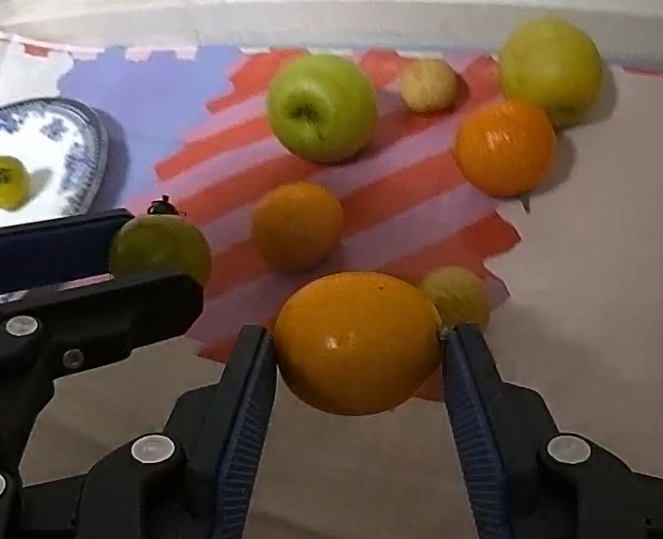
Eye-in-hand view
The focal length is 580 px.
**I'd like the distance from the camera to the surface at x=199, y=107. (in millimetres) Format: JSON**
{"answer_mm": 315}

**The surface at x=377, y=85 — depth in millimetres? Format: JSON**
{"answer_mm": 289}

**between the surface at x=71, y=531 and the surface at x=150, y=416 which is further from camera
Format: JSON**
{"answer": "surface at x=150, y=416"}

